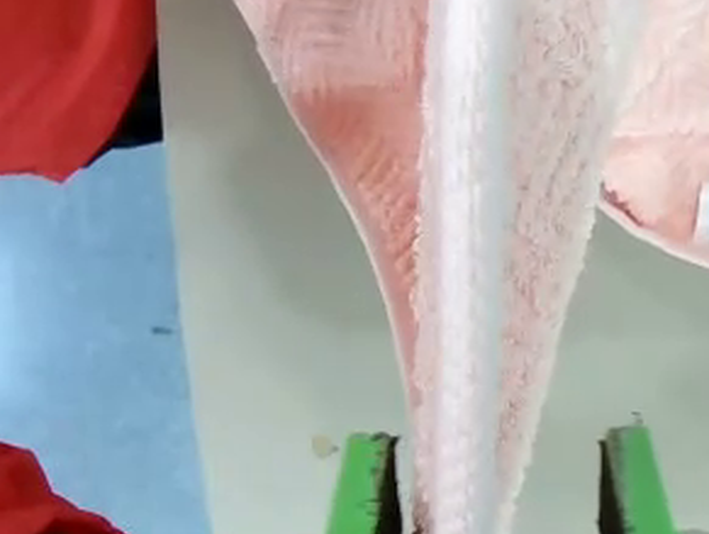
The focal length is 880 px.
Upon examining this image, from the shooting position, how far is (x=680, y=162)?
426mm

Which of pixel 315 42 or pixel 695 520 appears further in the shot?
pixel 695 520

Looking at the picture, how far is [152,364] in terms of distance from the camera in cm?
182.1

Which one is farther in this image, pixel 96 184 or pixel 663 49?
pixel 96 184

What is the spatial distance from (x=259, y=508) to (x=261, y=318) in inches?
5.93

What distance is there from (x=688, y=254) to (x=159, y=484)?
5.596ft

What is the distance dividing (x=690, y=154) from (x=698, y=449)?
176 millimetres

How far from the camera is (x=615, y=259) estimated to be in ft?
1.525

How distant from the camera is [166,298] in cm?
174.7

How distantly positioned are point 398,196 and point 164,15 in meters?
0.243

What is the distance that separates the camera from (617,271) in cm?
46.6

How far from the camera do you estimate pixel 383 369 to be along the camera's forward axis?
21.41 inches

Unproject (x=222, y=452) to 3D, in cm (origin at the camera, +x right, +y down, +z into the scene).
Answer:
(-9.6, 13.1, 61.9)

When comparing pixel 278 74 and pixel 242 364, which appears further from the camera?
pixel 242 364

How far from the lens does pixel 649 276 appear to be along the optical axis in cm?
46.0

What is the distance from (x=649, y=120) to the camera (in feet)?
1.325

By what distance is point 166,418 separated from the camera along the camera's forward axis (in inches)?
72.95

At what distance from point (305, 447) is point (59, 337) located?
147.1cm

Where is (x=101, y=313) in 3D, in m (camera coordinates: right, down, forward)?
(-0.543, 0.099, 1.837)

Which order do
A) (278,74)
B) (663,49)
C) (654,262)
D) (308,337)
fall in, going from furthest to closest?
(308,337), (654,262), (278,74), (663,49)

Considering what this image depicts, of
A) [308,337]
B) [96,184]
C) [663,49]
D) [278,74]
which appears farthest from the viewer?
[96,184]

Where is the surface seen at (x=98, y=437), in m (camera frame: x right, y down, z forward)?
(-0.597, 0.389, 1.964)

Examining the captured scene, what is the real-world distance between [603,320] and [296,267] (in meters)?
0.190
